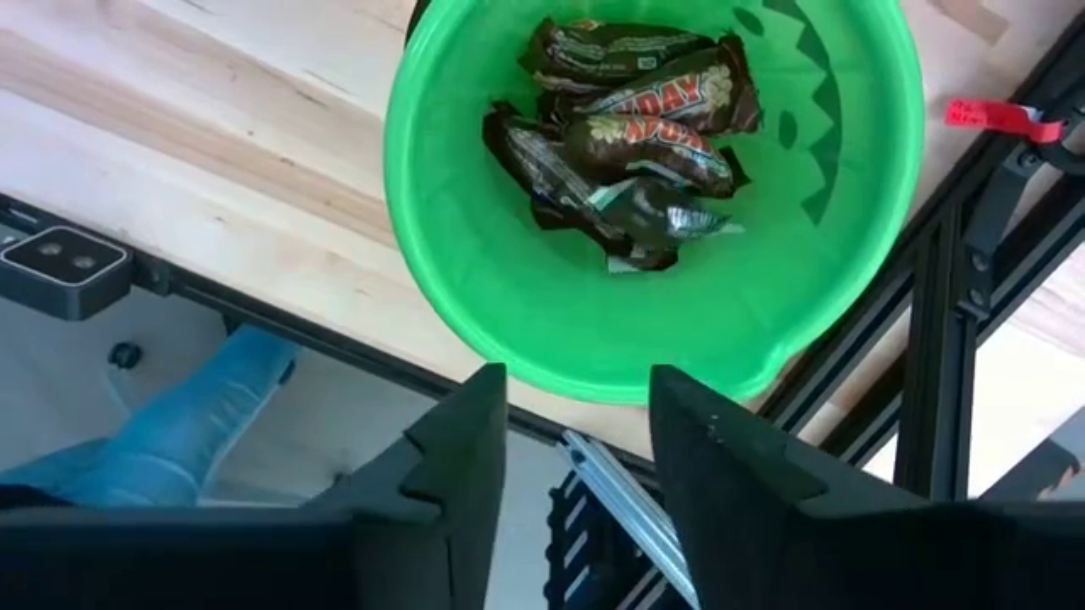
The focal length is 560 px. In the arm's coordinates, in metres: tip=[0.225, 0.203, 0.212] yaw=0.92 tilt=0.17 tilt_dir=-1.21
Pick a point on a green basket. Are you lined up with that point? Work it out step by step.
Green basket: at (653, 188)
Where the gripper would land: (596, 182)
Offset right in the picture ≈ 0.024 m
Offset up in the picture ≈ -0.002 m
Picture right, in the arm's axes = (cos(yaw), sin(yaw)) = (cos(0.92), sin(0.92)) = (0.606, 0.796)
Picture up, in the arm's axes = (-sin(yaw), cos(yaw)) = (-0.796, 0.606)
Move = offset right · picture right + offset up · picture up = 0.024 · (0.606, 0.796) + (-0.002) · (-0.796, 0.606) = (0.016, 0.018) m
Goal = tip + move = (0.225, 0.203) + (0.016, 0.018) = (0.241, 0.221) m
Length of the move = √(0.016² + 0.018²) = 0.024 m
Lined up (within 0.02 m)? 0.024 ≥ 0.02, so no
